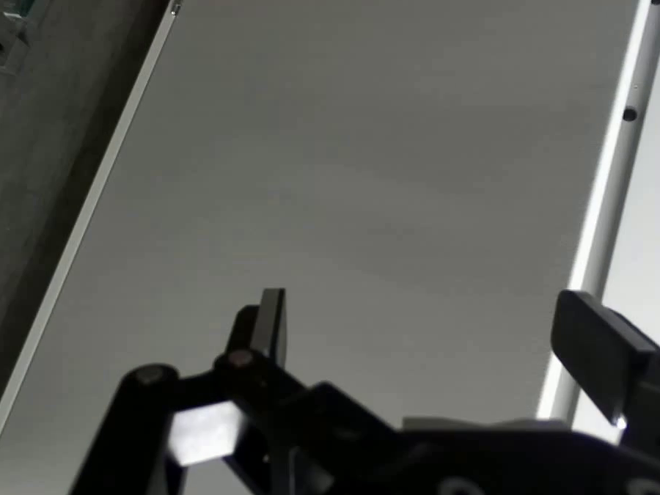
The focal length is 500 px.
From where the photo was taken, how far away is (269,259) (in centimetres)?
54.2

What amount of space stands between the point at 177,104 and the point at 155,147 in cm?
6.6

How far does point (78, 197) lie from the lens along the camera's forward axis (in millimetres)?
1070

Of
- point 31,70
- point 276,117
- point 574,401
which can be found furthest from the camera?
point 31,70

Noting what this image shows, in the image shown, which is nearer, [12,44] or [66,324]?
[66,324]

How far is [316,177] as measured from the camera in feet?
1.81

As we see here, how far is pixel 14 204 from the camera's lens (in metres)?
1.10

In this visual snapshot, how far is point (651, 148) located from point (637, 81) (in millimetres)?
82

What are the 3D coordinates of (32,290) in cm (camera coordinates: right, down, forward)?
(-62.4, 9.1, 104.0)

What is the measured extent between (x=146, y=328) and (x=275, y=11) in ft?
1.42

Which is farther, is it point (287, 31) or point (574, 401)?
point (287, 31)

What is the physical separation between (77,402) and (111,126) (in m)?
0.70

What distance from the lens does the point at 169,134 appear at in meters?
0.65

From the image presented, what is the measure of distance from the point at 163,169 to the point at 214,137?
0.08 meters

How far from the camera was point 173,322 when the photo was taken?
1.839 feet

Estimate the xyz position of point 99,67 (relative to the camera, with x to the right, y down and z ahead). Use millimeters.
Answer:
(-528, -412, 1137)

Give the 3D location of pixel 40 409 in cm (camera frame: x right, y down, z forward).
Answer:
(-35.1, 19.7, 60.3)

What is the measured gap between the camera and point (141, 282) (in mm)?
592

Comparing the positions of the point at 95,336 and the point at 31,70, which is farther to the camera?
the point at 31,70

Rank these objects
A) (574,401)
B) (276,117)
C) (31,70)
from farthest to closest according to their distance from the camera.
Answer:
(31,70) → (276,117) → (574,401)

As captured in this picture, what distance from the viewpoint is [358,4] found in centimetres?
61.2

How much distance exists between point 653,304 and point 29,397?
2.332 feet

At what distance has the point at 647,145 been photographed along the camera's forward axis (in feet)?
1.75
